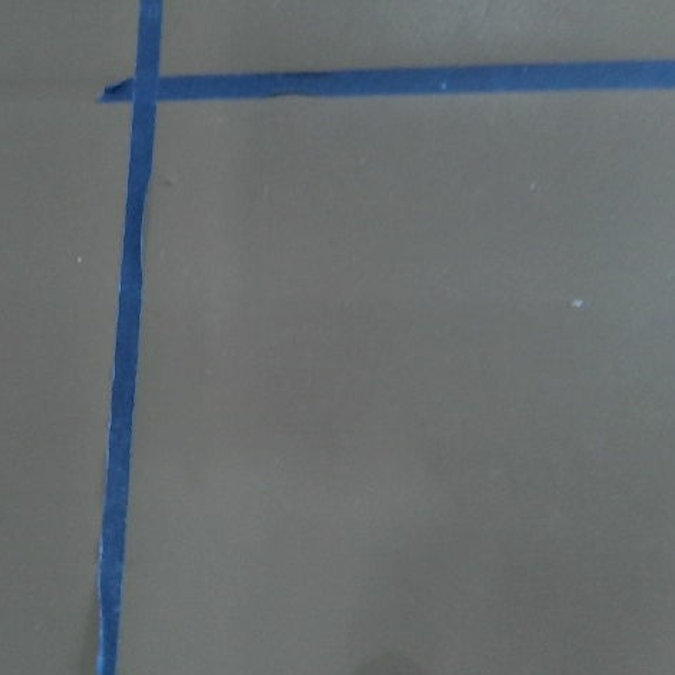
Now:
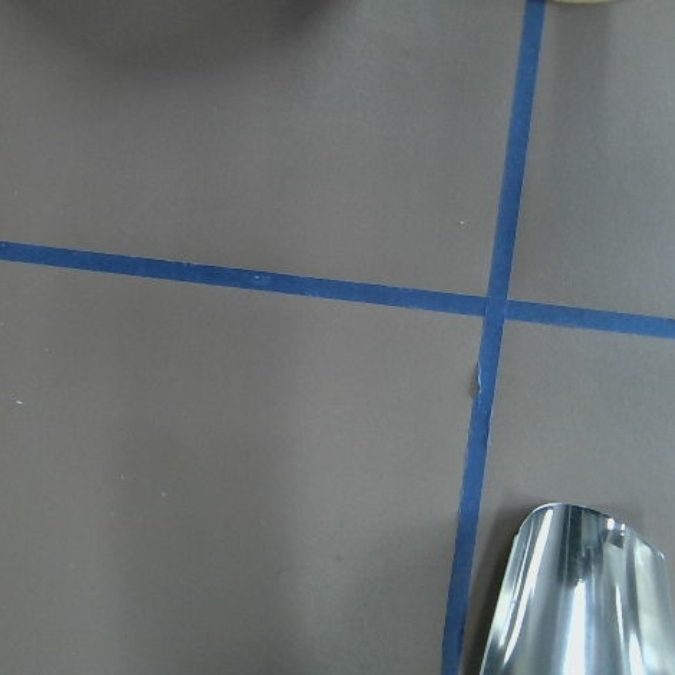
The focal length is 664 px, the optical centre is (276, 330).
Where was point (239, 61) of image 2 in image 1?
out of view
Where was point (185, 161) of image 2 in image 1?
out of view
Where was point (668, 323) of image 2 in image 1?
out of view
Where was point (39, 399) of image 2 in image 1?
[597, 303]
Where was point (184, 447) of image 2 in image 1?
out of view
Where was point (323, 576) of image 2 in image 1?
out of view
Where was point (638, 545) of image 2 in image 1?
out of view
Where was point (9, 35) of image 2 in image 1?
out of view
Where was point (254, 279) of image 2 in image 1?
out of view
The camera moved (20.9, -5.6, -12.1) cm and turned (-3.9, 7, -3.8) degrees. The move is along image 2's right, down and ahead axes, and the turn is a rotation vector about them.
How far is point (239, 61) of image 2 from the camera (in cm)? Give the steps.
In image 1: out of view, so can't triangulate
Depth ≈ 34.7 cm
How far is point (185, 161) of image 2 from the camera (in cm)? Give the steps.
In image 1: out of view, so can't triangulate
Depth ≈ 35.0 cm
